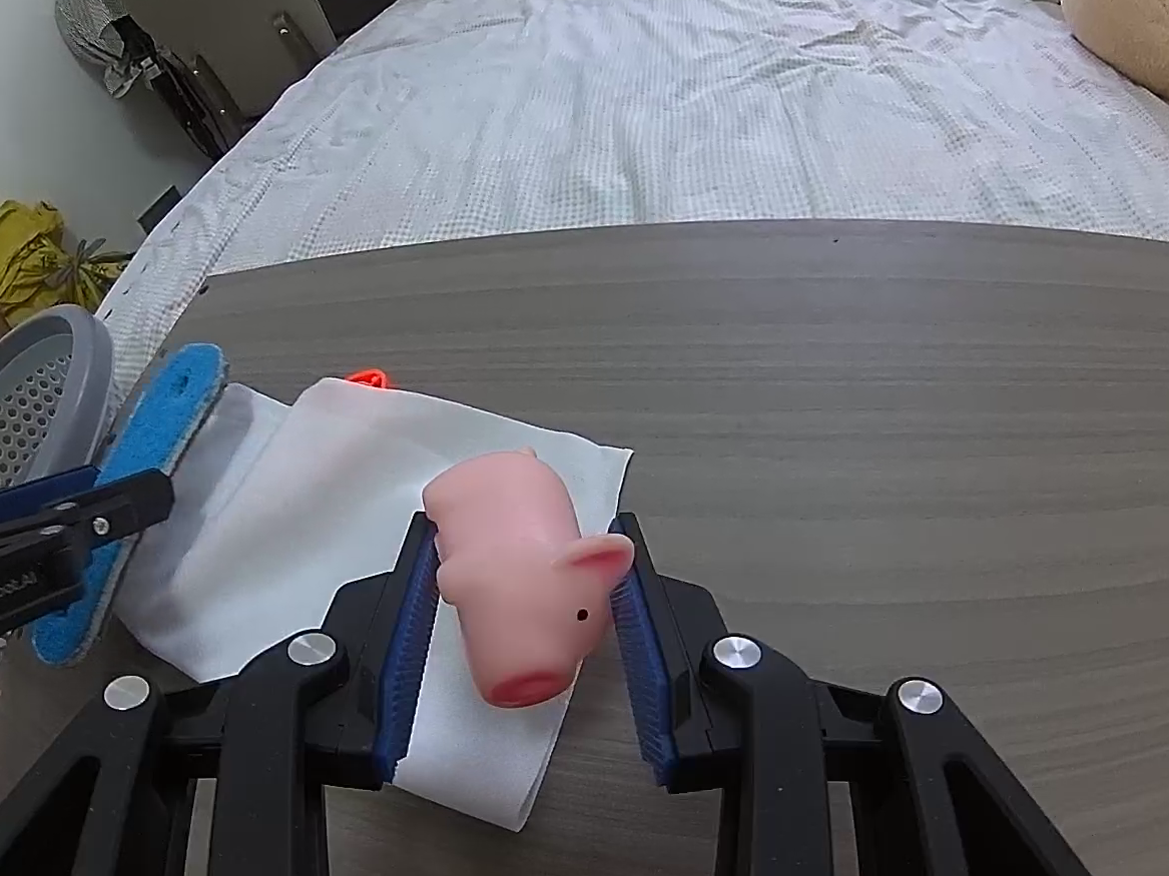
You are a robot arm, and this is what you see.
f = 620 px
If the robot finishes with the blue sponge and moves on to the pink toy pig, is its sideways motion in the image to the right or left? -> right
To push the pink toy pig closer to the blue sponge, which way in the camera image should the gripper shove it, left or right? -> left
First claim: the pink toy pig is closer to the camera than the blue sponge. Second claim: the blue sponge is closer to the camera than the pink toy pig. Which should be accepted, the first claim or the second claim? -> the first claim
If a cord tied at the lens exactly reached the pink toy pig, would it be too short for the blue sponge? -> yes
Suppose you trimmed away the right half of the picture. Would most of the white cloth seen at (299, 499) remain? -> yes
